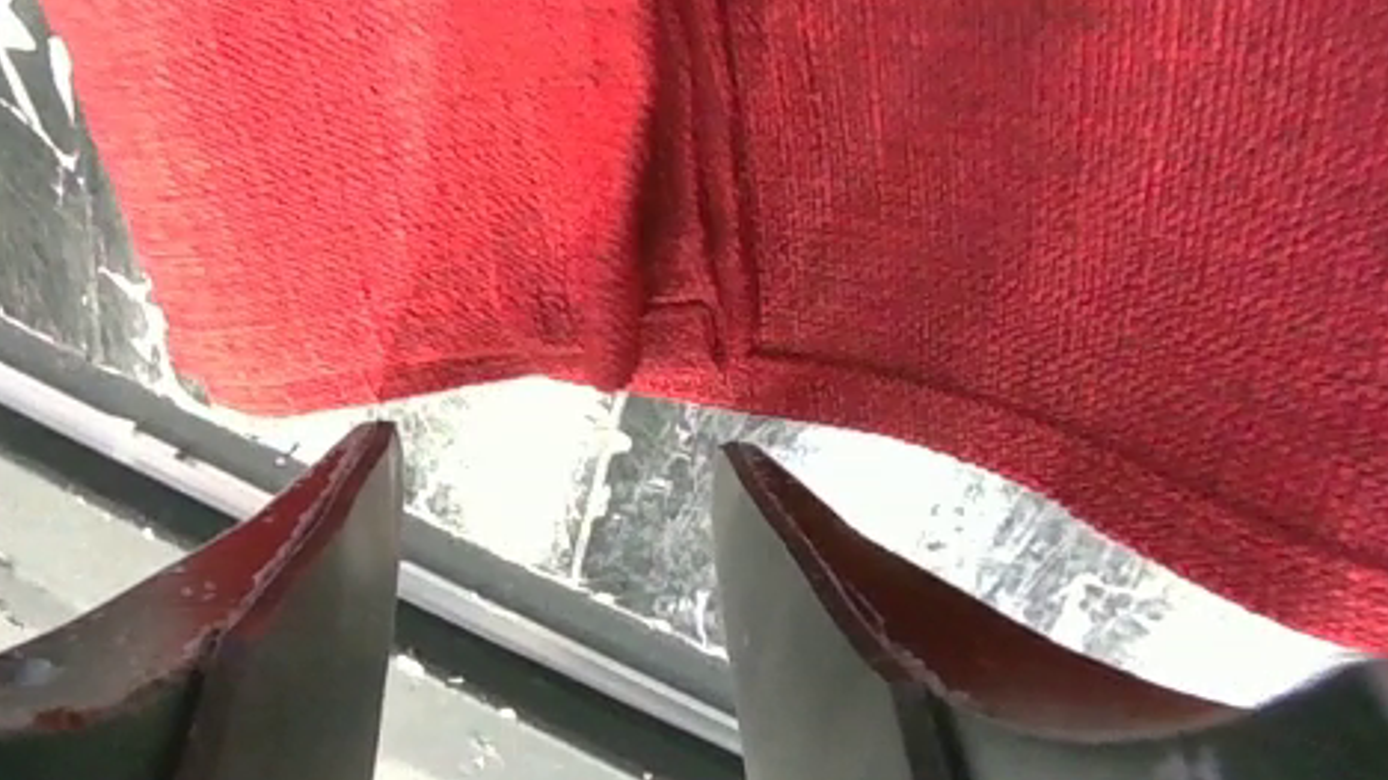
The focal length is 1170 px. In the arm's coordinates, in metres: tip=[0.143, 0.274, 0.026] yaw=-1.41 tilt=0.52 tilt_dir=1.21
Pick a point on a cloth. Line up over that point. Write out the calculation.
Cloth: at (926, 19)
Spot straight below the gripper: (606, 385)
Gap right in the image ≈ 0.035 m
Gap up in the image ≈ 0.061 m
Image right, in the arm's axes = (cos(yaw), sin(yaw)) = (cos(-1.41), sin(-1.41)) = (0.160, -0.987)
Image up, in the arm's axes = (-sin(yaw), cos(yaw)) = (0.987, 0.160)
Move = gap right × image right + gap up × image up = 0.035 × (0.160, -0.987) + 0.061 × (0.987, 0.160) = (0.066, -0.025) m
Target = tip + move = (0.143, 0.274) + (0.066, -0.025) = (0.209, 0.249) m
Length of the move = √(0.066² + (-0.025)²) = 0.071 m
Lined up before moving (within 0.02 m)? 0.071 ≥ 0.02, so no
